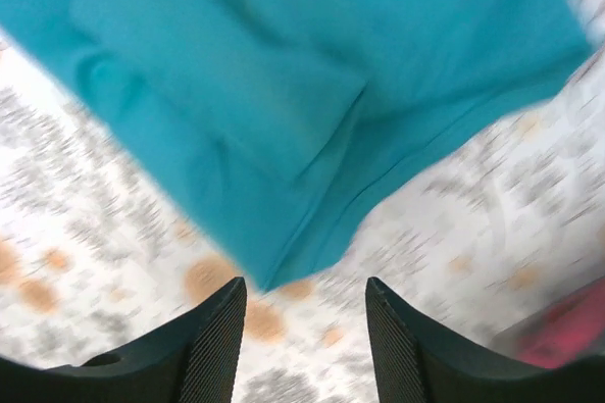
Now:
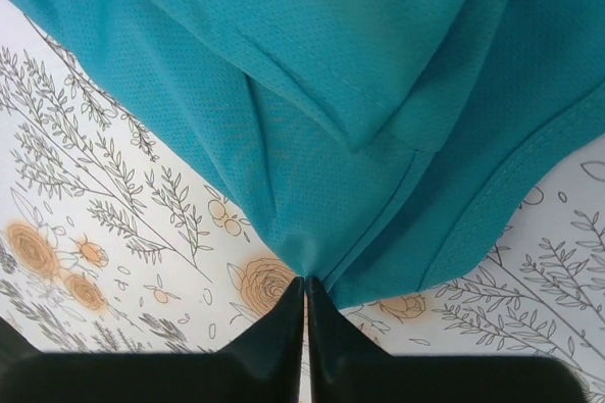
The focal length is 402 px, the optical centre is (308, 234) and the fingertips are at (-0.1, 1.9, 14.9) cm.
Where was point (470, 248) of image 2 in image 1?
[336, 249]
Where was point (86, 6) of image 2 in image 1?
[119, 99]
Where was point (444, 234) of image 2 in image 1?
[323, 242]
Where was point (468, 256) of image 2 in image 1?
[334, 255]
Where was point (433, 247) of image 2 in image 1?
[315, 251]
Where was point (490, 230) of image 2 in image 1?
[346, 238]
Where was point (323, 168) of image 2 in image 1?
[266, 201]
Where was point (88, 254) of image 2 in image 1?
[52, 262]
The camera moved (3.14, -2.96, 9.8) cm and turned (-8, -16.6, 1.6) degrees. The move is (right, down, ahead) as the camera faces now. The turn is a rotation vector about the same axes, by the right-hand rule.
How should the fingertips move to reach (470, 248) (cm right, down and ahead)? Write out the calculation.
Match in image 1: (336, 249)
Lens distortion: small
With the camera's turn undone = (336, 249) rotated by (8, 16.6, -1.6) degrees = (459, 189)
Disparity in y = 189 - 248 = -59 px
Pixels from centre = 189 - 234 = -45 px
Depth = (focal length * move down - pixels from centre * move ahead) / disparity = (402 * (-2.96) - (-45) * 9.8) / (-59) = (-1189.92 - (-441)) / (-59) = -748.92 / (-59) = 12.7 cm
Right of the camera = (x - centre x) * depth / focal length = (470 - 308) * 12.7 / 402 = 5.1 cm
Down from the camera = (y - centre y) * depth / focal length = (248 - 234) * 12.7 / 402 = 0.4 cm
Offset = (right, down, depth) - fingertips = (5.1, 0.4, 12.7) - (-0.1, 1.9, 14.9) = (5.2, -1.5, -2.2) cm
Between the fingers? no
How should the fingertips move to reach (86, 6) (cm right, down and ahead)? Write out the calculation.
Match in image 1: (119, 99)
Lens distortion: small
With the camera's turn undone = (119, 99) rotated by (8, 16.6, -1.6) degrees = (237, 52)
Disparity in x = 237 - 86 = 151 px
Pixels from centre = 237 - 308 = -71 px
Depth = (focal length * move right - pixels from centre * move ahead) / disparity = (402 * 3.14 - (-71) * 9.8) / 151 = (1262.28 - (-695.8)) / 151 = 1958.08 / 151 = 13.0 cm
Right of the camera ~ -7.3 cm
Down from the camera ~ -7.5 cm
Offset = (right, down, depth) - fingertips = (-7.3, -7.5, 13.0) - (-0.1, 1.9, 14.9) = (-7.2, -9.4, -1.9) cm
Between the fingers? no
